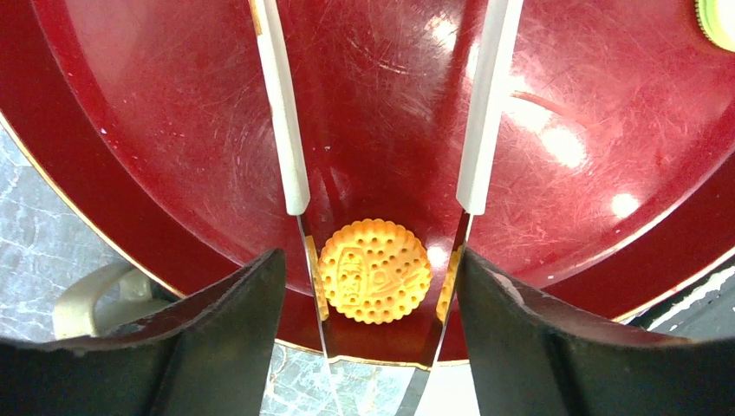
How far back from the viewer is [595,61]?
137mm

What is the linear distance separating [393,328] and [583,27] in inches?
5.54

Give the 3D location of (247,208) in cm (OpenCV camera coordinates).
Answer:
(-5.4, 0.0, 16.1)

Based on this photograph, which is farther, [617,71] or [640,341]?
[617,71]

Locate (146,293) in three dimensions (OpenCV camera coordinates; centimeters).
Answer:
(-10.1, 3.7, 16.5)

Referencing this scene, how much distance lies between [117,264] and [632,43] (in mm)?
218

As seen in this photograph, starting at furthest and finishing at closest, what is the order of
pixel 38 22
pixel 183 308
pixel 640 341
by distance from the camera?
pixel 38 22 → pixel 183 308 → pixel 640 341

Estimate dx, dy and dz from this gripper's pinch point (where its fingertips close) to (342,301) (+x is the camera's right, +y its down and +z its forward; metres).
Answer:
(-0.011, 0.021, 0.011)

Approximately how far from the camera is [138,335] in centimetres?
6.8

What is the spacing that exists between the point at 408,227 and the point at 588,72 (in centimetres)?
9.1

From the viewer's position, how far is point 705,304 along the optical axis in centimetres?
17.6

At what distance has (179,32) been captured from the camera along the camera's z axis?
137 millimetres

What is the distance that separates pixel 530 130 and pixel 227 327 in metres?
0.127

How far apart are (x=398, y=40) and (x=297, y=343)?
0.413 feet

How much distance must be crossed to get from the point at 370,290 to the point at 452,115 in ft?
0.258

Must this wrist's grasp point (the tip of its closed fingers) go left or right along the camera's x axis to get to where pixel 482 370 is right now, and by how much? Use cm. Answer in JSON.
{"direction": "right", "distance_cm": 3.3}

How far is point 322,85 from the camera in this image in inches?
5.59

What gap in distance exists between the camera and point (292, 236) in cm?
16.5

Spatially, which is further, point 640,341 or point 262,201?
point 262,201

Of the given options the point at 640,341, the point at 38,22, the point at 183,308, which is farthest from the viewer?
the point at 38,22

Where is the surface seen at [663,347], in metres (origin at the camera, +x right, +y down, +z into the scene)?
(0.033, 0.016, 0.043)

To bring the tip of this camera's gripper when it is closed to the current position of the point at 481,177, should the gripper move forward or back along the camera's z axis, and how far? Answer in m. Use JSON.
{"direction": "back", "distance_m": 0.032}

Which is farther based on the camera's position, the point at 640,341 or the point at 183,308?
the point at 183,308

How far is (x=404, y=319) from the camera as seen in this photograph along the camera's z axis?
172mm

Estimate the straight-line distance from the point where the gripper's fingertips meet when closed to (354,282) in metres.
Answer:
0.016

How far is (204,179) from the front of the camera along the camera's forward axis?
0.514 ft

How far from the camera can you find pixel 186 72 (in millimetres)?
142
